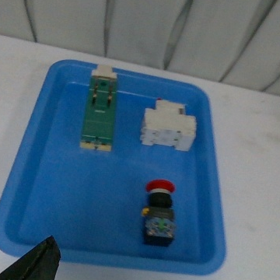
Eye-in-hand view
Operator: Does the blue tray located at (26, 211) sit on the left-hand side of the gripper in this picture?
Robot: Yes.
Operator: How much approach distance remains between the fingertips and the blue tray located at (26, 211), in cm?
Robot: About 22.1 cm.
